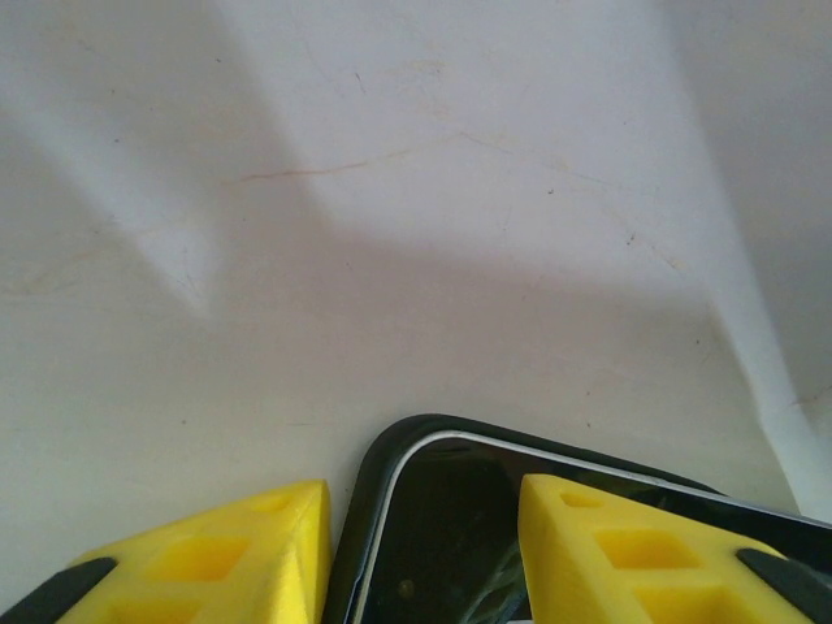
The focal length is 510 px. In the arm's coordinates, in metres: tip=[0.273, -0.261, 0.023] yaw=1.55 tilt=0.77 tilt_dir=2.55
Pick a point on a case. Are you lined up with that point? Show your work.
Case: at (371, 481)
Going straight down, the gripper lands at: (420, 499)
Gap right in the picture ≈ -0.009 m
Gap up in the picture ≈ 0.004 m
Picture right, in the arm's axes = (cos(yaw), sin(yaw)) = (cos(1.55), sin(1.55)) = (0.021, 1.000)
Picture up, in the arm's axes = (-sin(yaw), cos(yaw)) = (-1.000, 0.021)
Move = gap right × picture right + gap up × picture up = -0.009 × (0.021, 1.000) + 0.004 × (-1.000, 0.021) = (-0.004, -0.009) m
Goal = tip + move = (0.273, -0.261) + (-0.004, -0.009) = (0.269, -0.270) m
Length of the move = √((-0.004)² + (-0.009)²) = 0.010 m
Lined up (within 0.02 m)? 0.010 < 0.02, so yes
